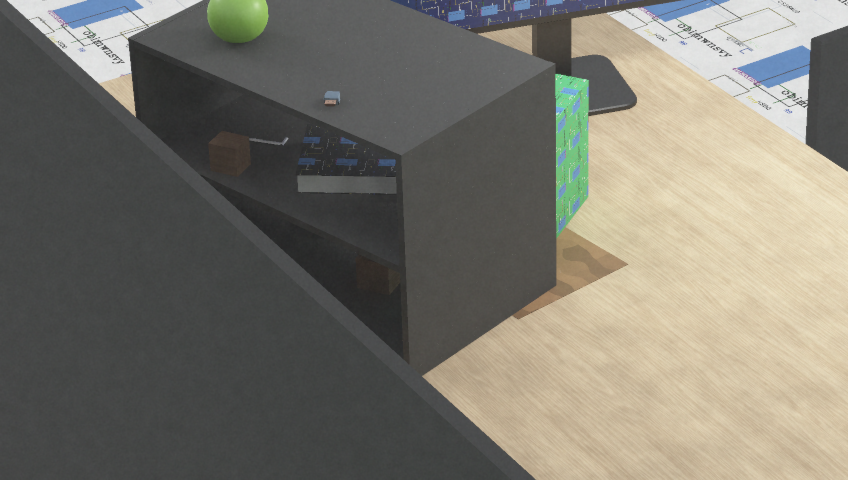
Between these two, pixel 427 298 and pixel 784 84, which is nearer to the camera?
pixel 427 298

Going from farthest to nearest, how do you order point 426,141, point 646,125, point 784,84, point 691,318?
point 784,84, point 646,125, point 691,318, point 426,141

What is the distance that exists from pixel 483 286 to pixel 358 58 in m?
0.343

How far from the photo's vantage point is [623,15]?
617.8cm

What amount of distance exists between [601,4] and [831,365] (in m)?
0.814

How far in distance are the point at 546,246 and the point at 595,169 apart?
342mm

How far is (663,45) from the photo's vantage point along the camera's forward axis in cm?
604.9

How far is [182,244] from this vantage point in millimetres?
3163

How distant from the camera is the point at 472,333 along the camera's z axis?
11.694 ft

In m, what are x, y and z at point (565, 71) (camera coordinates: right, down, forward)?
(0.218, -0.259, 4.126)

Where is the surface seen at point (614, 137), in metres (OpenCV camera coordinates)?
(0.285, -0.153, 4.017)

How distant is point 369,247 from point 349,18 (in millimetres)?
356

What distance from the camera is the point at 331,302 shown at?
2.870 metres

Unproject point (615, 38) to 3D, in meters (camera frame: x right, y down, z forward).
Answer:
(0.306, -0.321, 4.281)

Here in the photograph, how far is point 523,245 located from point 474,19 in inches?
21.86

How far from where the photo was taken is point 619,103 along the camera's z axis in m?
4.083

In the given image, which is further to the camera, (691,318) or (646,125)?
(646,125)

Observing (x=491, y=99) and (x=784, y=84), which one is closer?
(x=491, y=99)

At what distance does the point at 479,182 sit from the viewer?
3457 millimetres

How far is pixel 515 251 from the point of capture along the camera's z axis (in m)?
3.575

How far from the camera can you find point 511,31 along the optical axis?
4.311 m

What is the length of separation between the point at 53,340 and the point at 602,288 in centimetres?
75.9

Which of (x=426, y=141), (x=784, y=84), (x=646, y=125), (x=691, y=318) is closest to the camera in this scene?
(x=426, y=141)
